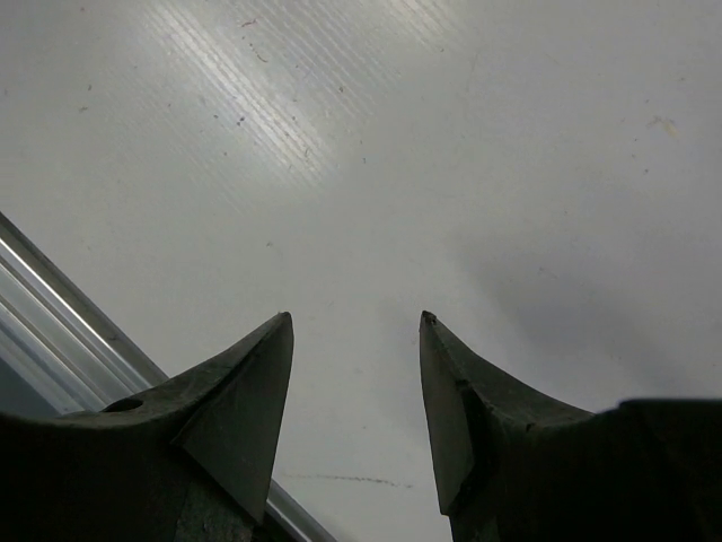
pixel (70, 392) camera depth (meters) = 0.348
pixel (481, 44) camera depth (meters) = 0.221
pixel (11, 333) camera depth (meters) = 0.344
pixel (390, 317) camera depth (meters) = 0.275
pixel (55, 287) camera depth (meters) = 0.325
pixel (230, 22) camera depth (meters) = 0.244
